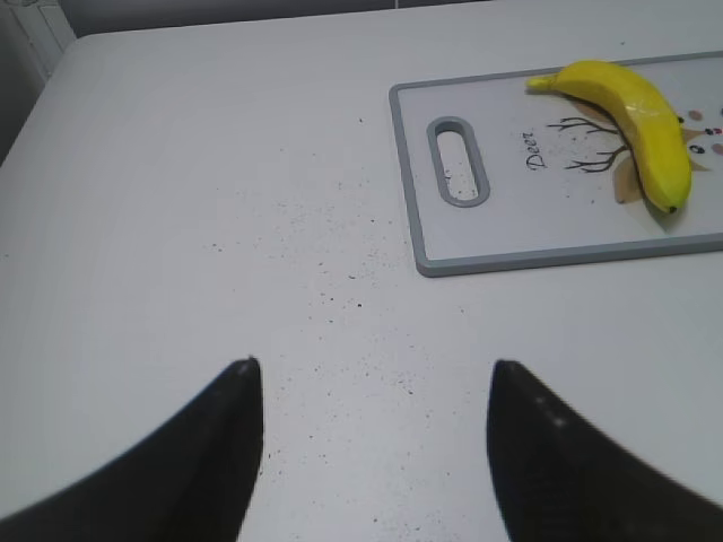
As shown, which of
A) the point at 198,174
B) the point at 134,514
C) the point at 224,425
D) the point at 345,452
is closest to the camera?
the point at 134,514

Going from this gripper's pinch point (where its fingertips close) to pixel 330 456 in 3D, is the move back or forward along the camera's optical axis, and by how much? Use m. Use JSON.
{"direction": "forward", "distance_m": 0.208}

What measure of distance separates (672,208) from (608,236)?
45 millimetres

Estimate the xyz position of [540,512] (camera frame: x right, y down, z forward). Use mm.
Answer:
(29, 43, 93)

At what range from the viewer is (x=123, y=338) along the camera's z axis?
38.8cm

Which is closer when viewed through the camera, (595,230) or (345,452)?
(345,452)

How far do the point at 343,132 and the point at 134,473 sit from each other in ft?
1.500

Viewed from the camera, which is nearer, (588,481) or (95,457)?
(588,481)

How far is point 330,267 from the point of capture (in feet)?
1.358

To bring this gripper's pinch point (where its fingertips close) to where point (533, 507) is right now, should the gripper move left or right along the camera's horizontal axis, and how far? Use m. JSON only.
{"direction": "right", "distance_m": 0.027}

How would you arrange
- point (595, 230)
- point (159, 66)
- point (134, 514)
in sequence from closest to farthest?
point (134, 514), point (595, 230), point (159, 66)

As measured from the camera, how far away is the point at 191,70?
0.587 m

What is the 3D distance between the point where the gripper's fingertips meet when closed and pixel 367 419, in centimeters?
23.1

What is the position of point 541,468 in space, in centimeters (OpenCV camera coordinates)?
(2.9, 3.5, 9.2)

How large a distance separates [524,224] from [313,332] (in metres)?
0.178

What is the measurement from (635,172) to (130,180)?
42.2 centimetres

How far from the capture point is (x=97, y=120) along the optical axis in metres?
0.544

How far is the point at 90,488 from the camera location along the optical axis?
0.233ft

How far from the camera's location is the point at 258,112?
0.536 metres

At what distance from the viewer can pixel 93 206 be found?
1.544ft

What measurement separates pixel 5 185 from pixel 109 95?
0.138m

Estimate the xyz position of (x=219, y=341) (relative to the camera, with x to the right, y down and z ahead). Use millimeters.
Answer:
(-100, 60, 381)

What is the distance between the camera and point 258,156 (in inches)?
19.54

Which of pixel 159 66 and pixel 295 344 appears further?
pixel 159 66

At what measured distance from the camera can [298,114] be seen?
1.736 ft

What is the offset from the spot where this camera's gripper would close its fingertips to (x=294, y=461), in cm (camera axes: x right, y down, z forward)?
(-4.4, 9.0, 20.7)
